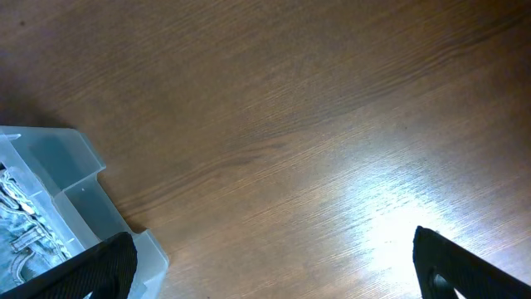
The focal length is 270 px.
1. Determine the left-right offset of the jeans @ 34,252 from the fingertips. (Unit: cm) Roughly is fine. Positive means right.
-24
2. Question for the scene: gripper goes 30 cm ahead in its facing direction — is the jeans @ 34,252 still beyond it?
No.
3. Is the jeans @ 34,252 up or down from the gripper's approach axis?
down
